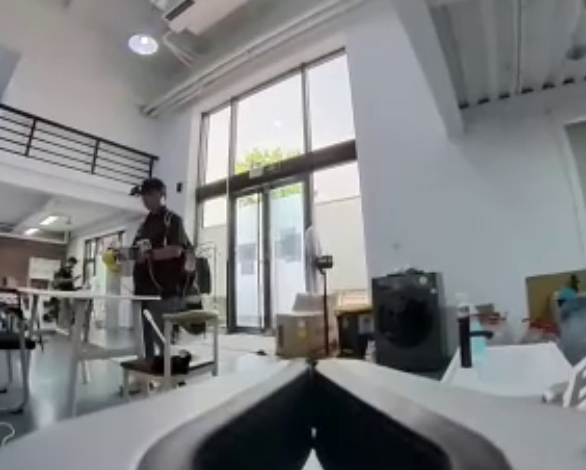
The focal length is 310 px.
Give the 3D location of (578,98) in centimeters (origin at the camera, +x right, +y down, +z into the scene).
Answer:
(316.6, -146.8, 250.0)

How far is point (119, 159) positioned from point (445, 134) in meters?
6.298

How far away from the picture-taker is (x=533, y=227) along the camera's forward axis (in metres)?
2.800

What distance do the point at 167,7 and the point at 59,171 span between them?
344.9cm

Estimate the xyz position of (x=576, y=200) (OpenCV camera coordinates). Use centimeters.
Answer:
(294.2, -30.8, 253.4)

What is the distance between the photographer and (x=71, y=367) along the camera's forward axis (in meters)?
1.393

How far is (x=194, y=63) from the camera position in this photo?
6067 millimetres

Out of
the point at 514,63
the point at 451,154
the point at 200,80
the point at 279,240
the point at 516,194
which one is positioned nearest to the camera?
the point at 514,63

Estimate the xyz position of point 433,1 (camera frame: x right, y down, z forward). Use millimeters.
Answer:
(875, -1471, 1554)

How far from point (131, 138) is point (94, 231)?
306.5 cm

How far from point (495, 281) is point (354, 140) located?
107.60 inches

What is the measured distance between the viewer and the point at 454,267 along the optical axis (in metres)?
3.250

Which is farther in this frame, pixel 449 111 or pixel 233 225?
pixel 233 225

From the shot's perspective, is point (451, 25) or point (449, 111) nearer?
point (451, 25)

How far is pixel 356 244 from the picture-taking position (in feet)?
14.373

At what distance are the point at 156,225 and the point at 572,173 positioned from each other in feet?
13.184

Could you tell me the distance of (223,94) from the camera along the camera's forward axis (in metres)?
6.086

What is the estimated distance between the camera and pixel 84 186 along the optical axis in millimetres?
5389

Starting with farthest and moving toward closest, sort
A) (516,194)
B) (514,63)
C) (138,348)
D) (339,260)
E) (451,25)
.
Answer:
(339,260)
(516,194)
(514,63)
(451,25)
(138,348)

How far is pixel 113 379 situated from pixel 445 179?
3981 millimetres

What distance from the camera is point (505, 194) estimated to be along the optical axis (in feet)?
9.780

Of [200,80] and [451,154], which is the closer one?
[451,154]

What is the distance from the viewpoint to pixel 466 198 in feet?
10.589
